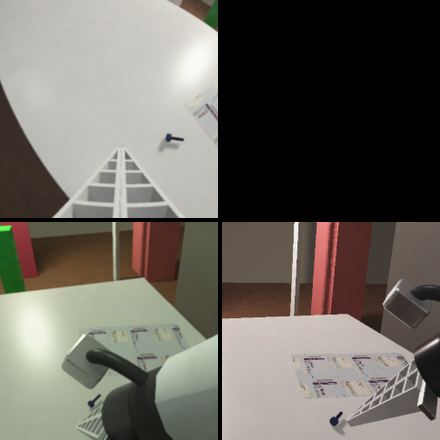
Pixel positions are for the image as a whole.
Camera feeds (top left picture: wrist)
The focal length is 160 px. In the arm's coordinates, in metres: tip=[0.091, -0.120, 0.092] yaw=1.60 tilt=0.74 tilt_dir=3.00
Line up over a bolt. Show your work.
Bolt: at (170, 137)
Spot straight below the gripper: (112, 165)
Offset right in the image ≈ 0.091 m
Offset up in the image ≈ 0.044 m
Image right, in the arm's axes = (cos(yaw), sin(yaw)) = (cos(1.60), sin(1.60)) = (-0.029, 1.000)
Image up, in the arm's axes = (-sin(yaw), cos(yaw)) = (-1.000, -0.029)
Move = offset right × image right + offset up × image up = 0.091 × (-0.029, 1.000) + 0.044 × (-1.000, -0.029) = (-0.047, 0.090) m
Goal = tip + move = (0.091, -0.120) + (-0.047, 0.090) = (0.044, -0.030) m
Distance to move = √((-0.047)² + 0.090²) = 0.102 m
Lined up already (within 0.02 m)? 0.102 ≥ 0.02, so no
